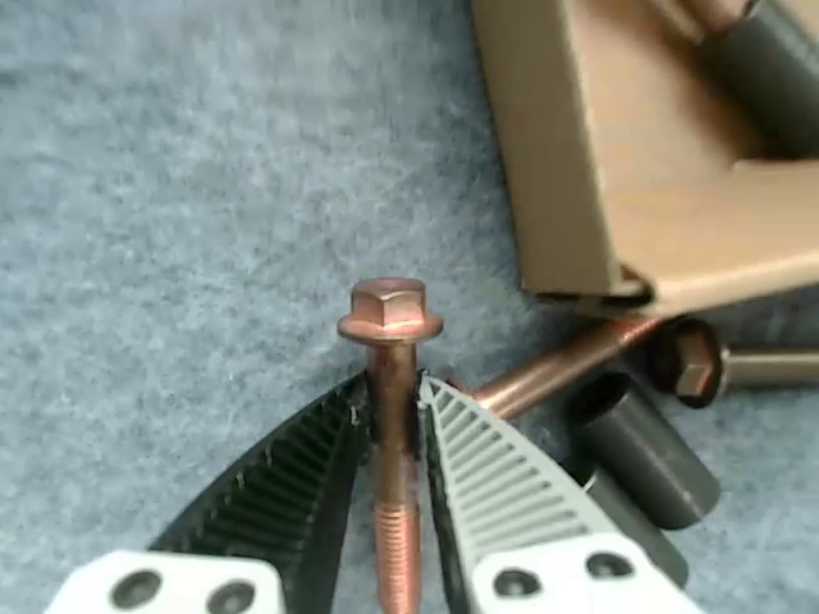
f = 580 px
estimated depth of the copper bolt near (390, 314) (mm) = 111
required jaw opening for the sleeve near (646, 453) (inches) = 0.7
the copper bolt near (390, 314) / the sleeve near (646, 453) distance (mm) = 67
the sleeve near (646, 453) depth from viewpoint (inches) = 5.1
